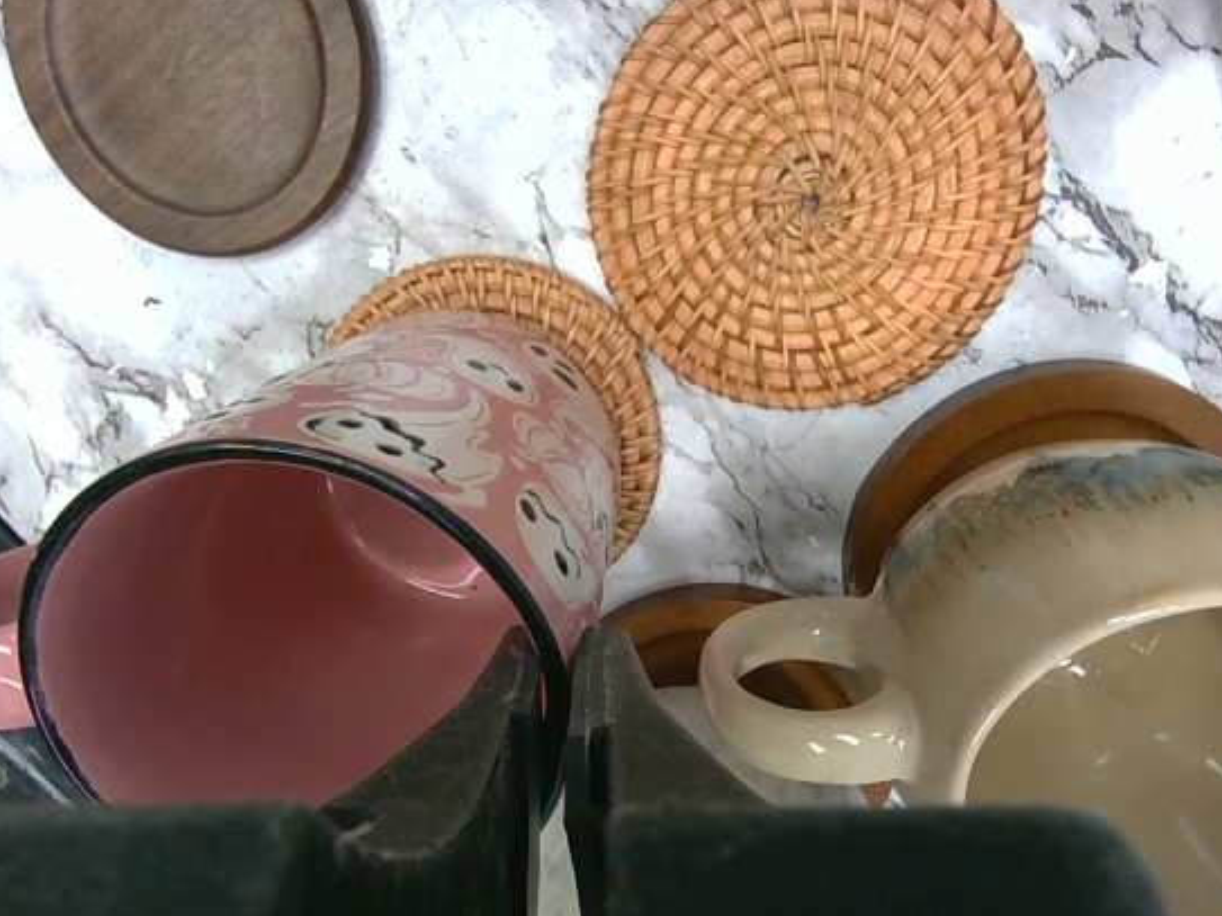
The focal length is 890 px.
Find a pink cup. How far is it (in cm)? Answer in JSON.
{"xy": [280, 590], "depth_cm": 19.5}
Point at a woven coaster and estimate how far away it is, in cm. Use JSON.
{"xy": [815, 169], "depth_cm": 20.9}
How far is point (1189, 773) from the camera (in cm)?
20.7
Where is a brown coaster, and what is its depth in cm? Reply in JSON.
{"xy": [205, 111], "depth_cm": 21.5}
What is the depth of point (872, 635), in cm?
19.9
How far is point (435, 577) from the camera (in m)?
0.228
